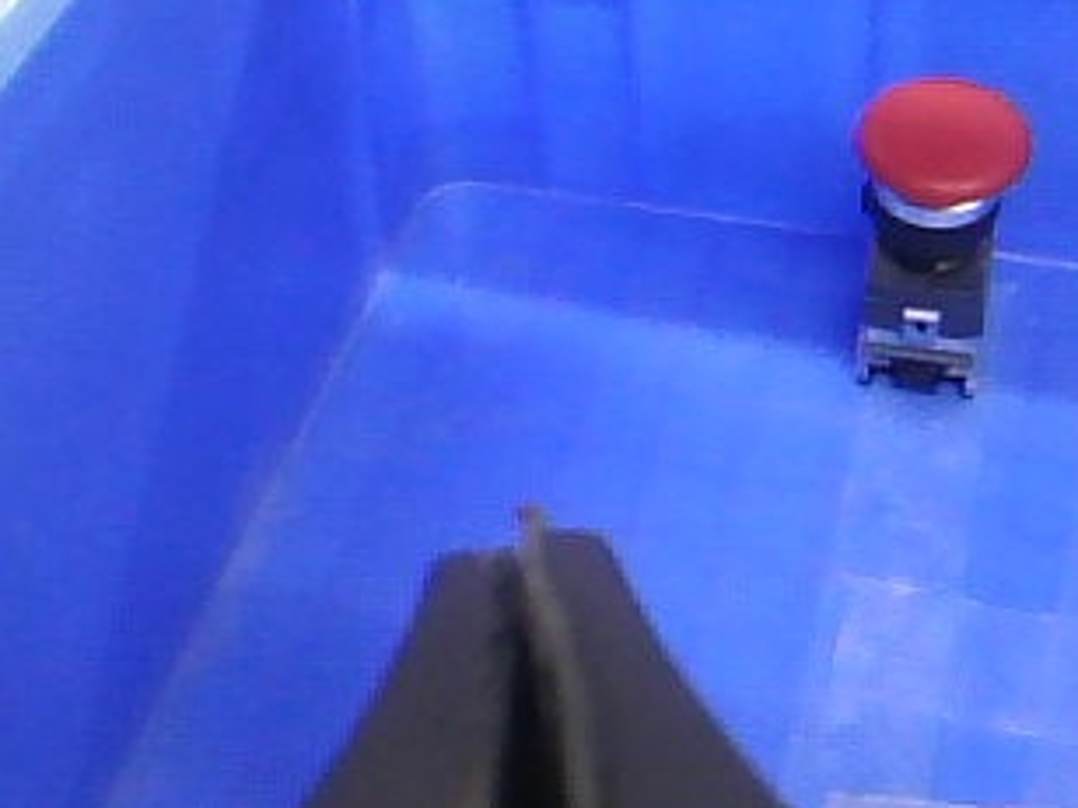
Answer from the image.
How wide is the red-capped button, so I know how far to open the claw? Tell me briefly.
Somewhere near 3.5 centimeters.
